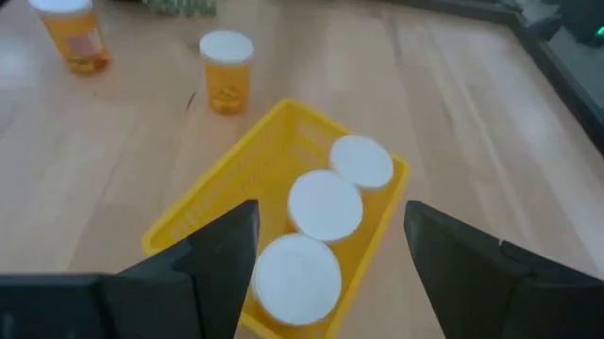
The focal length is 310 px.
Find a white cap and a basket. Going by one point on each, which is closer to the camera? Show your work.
White cap: pixel (360, 158), depth ≈ 22.1 cm
Basket: pixel (281, 150), depth ≈ 27.6 cm
Depths: 22.1 < 27.6
Closer to the camera: white cap
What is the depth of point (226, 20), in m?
0.397
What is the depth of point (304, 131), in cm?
26.2
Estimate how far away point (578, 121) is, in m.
0.406
